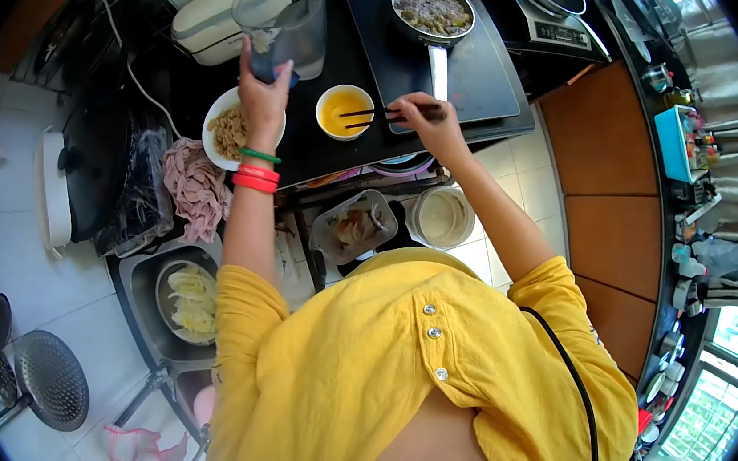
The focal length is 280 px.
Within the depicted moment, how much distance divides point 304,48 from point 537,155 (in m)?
1.51

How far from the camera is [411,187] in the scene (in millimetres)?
1316

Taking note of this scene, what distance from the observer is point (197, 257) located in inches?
23.58

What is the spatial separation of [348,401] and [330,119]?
45.0 centimetres

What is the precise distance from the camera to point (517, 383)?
0.543 feet

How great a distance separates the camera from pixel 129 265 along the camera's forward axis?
50.2cm

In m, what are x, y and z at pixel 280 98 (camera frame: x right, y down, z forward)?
(-0.119, -0.179, 0.326)

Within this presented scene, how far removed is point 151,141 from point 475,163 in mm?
621

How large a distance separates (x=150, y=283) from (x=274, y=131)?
0.62m

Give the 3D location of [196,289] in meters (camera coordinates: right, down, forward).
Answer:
(-0.453, 0.155, 0.607)

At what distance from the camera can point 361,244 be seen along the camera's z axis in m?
1.17

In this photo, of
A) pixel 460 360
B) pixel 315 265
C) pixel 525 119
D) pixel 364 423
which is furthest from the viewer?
pixel 315 265

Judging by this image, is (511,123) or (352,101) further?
(511,123)

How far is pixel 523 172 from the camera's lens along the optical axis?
141.0cm

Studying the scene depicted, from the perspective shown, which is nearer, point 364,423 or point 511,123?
point 364,423

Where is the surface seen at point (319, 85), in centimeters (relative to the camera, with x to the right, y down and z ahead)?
(-10.6, -31.4, 53.0)

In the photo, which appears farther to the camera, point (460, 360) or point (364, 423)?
point (460, 360)

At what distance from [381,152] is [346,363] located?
0.43 meters

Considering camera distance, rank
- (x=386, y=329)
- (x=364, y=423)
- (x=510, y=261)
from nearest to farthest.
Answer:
(x=364, y=423) → (x=386, y=329) → (x=510, y=261)

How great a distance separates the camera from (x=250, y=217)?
0.33 metres

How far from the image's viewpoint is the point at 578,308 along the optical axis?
0.816ft

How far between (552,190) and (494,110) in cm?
126.9

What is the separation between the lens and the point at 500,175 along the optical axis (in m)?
1.42
